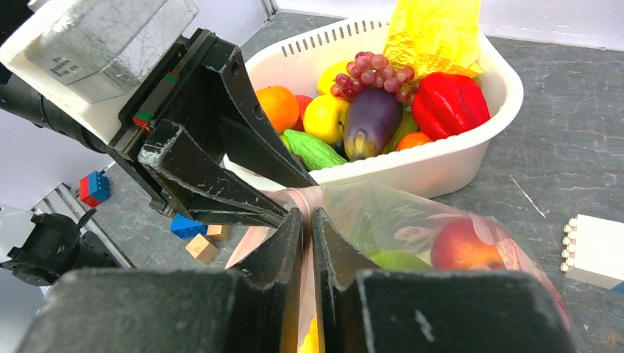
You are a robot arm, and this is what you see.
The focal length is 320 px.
Prompt: Quick one: in the image, is the white basket at (430, 169) down or up from the red pepper?
Response: down

Prompt: In the frame, are the gripper jaws left or right of the white basket at (430, 169)?
Response: left

Prompt: With respect to the eggplant at (375, 109), what is the relative position of the white basket at (430, 169) along the camera's left/right, up/down and forward/back axes? In centimetres, please. Count right and up and forward as positive.
Response: (5, -8, -5)

Prompt: Does shifting the red pepper leftward increase its distance from the gripper? (yes/no)
Response: No

